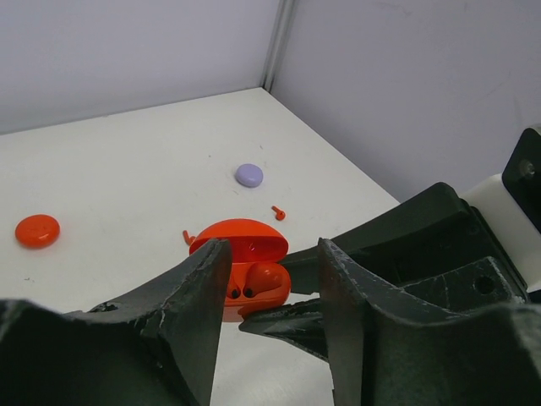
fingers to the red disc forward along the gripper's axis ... 16.3 centimetres.
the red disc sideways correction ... Left by 30.5 centimetres.
